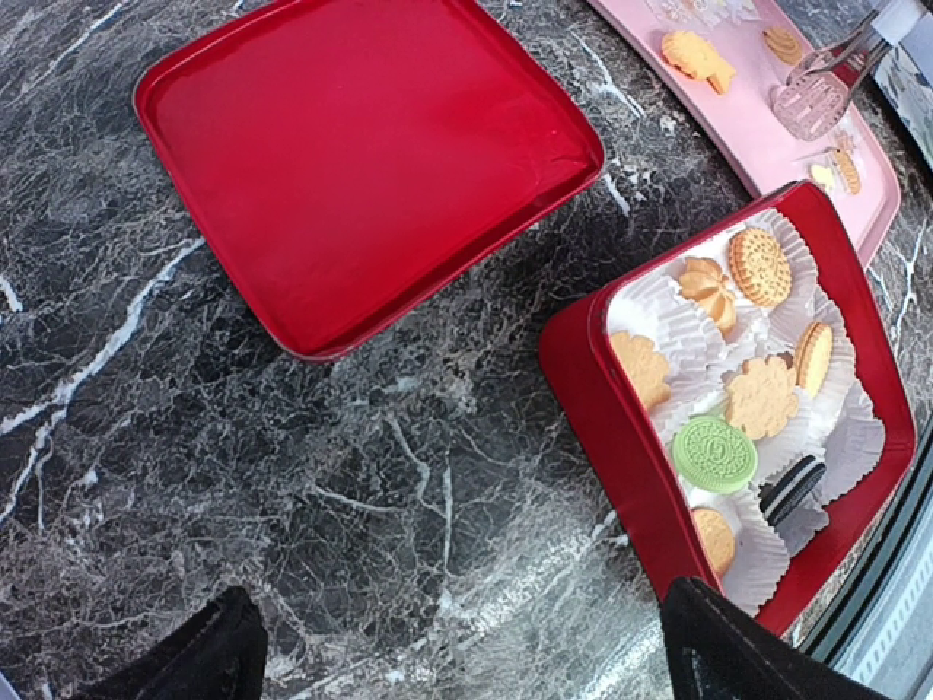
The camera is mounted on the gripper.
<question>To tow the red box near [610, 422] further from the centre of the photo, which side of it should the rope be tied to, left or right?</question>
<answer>Right</answer>
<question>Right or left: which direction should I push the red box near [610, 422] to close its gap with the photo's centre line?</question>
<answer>Left</answer>
